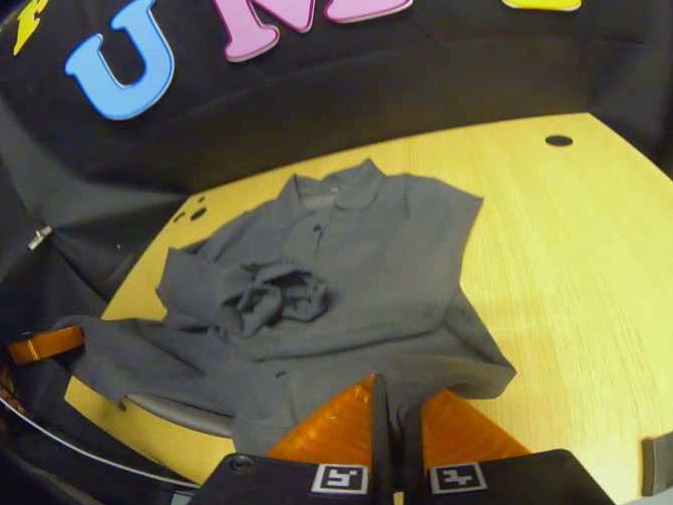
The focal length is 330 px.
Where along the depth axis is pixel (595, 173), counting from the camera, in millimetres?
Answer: about 359 millimetres
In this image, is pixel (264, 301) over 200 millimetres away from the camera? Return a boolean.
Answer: true
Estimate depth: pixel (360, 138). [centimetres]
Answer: about 67 centimetres
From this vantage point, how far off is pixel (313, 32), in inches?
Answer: about 17 inches
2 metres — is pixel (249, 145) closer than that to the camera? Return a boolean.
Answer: true
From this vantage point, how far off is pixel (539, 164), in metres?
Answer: about 0.43 metres
